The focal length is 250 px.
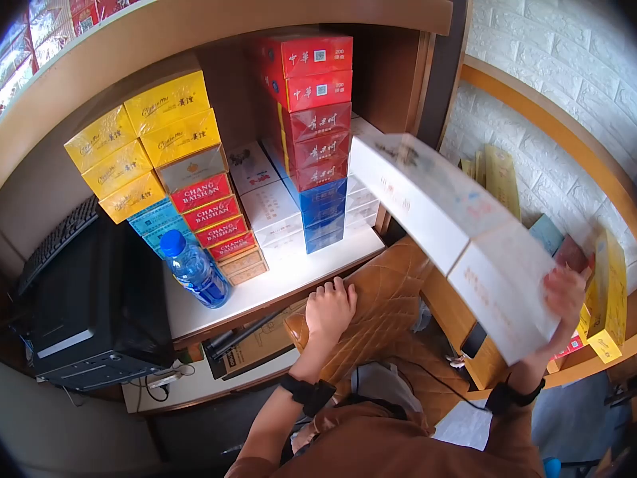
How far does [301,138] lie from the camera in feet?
1.02

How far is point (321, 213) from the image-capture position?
1.482ft

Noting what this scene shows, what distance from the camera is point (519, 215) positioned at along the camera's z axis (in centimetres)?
36.8

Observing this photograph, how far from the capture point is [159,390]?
0.74 meters

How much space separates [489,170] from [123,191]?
69.0cm

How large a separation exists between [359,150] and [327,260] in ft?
1.12

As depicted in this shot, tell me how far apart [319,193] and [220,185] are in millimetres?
168

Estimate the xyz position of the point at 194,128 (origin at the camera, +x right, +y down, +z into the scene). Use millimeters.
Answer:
(-138, -124, 227)

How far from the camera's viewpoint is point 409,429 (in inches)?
11.28

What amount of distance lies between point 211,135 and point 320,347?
0.33m

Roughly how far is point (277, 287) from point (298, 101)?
37.3 cm

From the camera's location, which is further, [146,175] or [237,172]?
[237,172]

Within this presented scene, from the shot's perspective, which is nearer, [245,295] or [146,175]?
[146,175]

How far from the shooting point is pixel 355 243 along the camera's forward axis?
0.57m

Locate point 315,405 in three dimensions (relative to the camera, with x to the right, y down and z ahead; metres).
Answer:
(-0.004, 0.275, 0.336)

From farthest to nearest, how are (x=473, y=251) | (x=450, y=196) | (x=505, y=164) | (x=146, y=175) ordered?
(x=505, y=164) → (x=146, y=175) → (x=450, y=196) → (x=473, y=251)

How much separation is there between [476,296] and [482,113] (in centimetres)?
67.1

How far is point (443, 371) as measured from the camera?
2.504 feet

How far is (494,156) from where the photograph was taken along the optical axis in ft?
1.58

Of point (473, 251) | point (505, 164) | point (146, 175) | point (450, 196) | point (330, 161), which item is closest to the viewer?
point (473, 251)

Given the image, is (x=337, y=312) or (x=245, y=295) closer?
(x=337, y=312)

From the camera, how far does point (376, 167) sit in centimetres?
24.5

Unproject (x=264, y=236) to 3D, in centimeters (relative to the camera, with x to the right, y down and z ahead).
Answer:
(-9.6, -0.5, 42.6)
